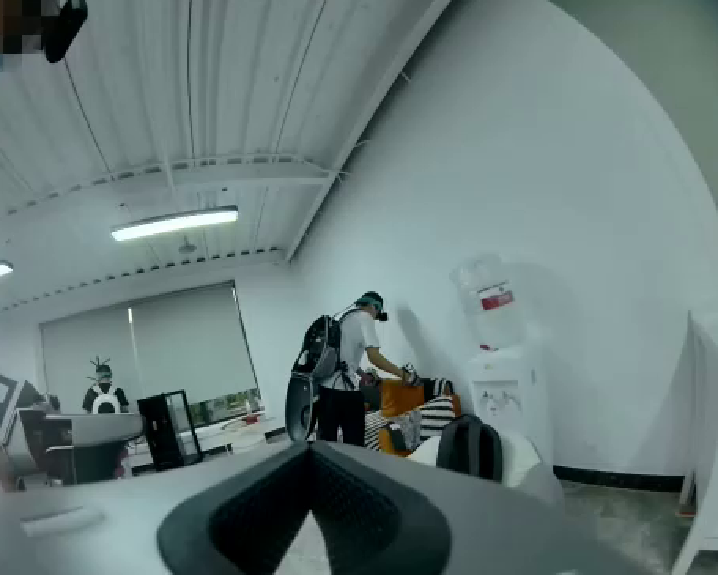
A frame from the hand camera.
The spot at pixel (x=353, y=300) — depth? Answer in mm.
That's 2646 millimetres.
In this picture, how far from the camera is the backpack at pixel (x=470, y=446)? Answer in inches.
It's about 32.3 inches away.
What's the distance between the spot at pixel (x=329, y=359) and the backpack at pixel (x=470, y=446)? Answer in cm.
roughly 89.0 centimetres
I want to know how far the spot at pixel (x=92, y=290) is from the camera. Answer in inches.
87.5 inches from the camera.
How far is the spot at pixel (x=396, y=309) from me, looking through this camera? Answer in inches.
Depth: 82.1 inches.
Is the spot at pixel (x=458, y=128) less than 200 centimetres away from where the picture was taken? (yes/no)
Yes.
